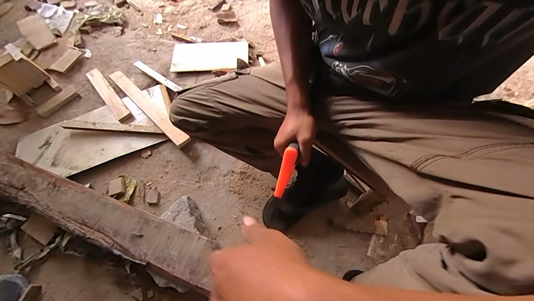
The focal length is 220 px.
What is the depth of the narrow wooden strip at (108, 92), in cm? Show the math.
Endpoints: (91, 70), (126, 119)
Real size ≈ 24.2 cm
Apparent size = √((126 − 91)² + (119 − 70)²) = 60 px
Distance from the camera = focal length × real size / apparent size = 220 × 24.2 / 60 = 88.7 cm
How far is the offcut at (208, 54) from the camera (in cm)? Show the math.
Endpoints: (172, 58), (248, 55)
Real size ≈ 35.4 cm
Apparent size = √((248 − 172)² + (58 − 55)²) = 76 px
Distance from the camera = focal length × real size / apparent size = 220 × 35.4 / 76 = 102.5 cm
